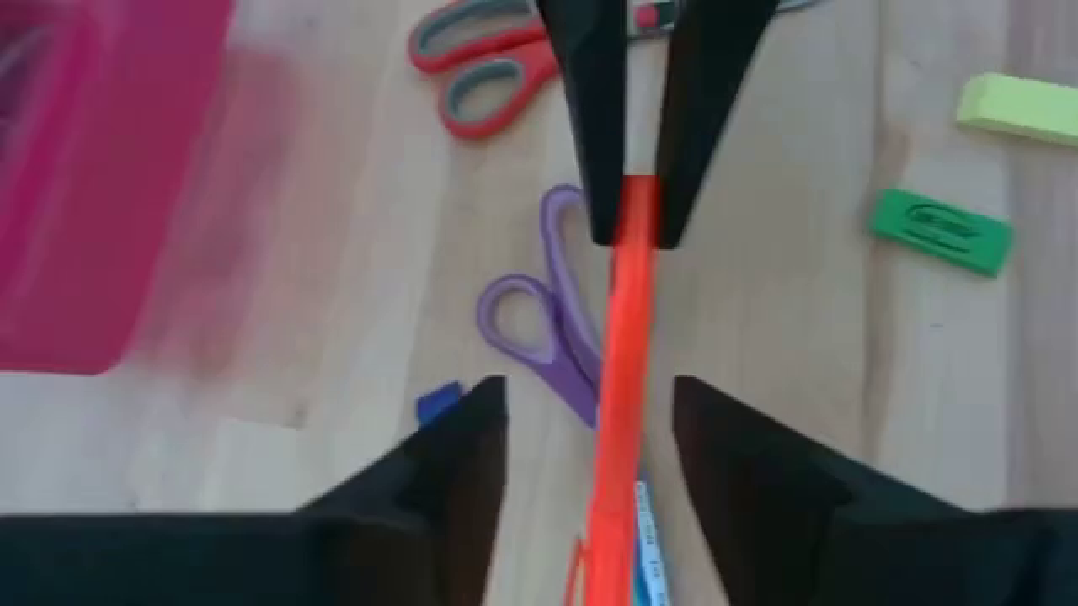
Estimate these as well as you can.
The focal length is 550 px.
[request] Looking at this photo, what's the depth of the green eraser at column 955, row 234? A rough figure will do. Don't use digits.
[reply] Twenty centimetres
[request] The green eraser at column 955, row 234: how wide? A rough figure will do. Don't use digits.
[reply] Two centimetres
